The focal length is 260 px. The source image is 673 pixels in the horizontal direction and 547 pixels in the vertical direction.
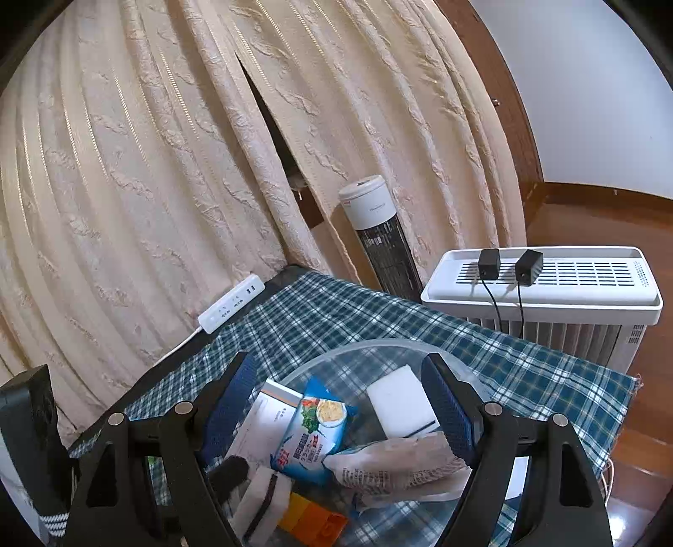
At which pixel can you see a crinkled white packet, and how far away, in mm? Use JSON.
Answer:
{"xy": [399, 467], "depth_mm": 117}

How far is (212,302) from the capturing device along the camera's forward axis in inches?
23.27

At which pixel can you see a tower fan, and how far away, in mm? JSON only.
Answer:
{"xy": [378, 236], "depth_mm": 631}

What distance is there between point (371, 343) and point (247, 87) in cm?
60.3

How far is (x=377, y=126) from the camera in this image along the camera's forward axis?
64.2 cm

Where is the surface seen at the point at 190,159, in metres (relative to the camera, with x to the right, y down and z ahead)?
(-0.314, -0.269, 0.442)

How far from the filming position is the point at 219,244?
1.816ft

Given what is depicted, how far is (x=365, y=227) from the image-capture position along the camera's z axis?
0.60 meters

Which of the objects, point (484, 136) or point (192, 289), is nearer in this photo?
point (192, 289)

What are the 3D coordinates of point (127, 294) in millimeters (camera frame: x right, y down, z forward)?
(-497, 22, 463)

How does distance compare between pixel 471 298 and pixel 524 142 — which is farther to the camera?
pixel 524 142

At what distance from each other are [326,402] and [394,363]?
8.5 centimetres

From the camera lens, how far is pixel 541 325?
36.8 centimetres

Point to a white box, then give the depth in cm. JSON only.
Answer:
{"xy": [260, 420], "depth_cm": 20.5}

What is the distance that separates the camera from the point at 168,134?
1.291 ft

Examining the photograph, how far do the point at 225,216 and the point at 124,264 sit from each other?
0.28m

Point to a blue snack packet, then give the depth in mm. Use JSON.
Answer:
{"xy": [315, 434], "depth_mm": 191}

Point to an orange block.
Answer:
[311, 517]

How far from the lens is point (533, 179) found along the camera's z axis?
1570 millimetres

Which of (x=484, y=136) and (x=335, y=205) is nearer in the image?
(x=335, y=205)

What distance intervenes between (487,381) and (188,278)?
0.61 m

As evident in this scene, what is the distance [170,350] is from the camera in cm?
55.2

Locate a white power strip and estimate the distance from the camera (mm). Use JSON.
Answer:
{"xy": [231, 307], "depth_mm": 585}
